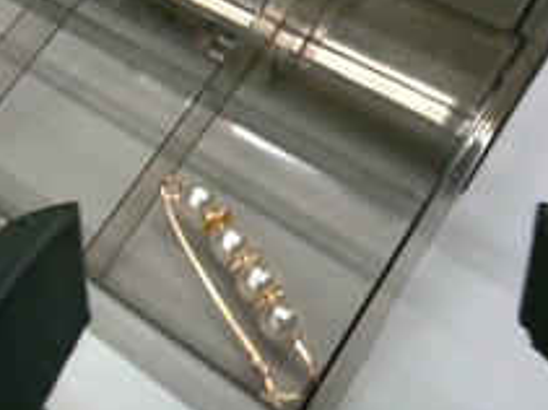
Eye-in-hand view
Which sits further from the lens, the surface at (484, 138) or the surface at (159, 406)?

surface at (484, 138)

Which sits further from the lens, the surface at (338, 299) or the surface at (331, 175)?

surface at (331, 175)

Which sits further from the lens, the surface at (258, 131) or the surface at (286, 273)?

surface at (258, 131)

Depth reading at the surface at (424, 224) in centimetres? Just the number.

19.2

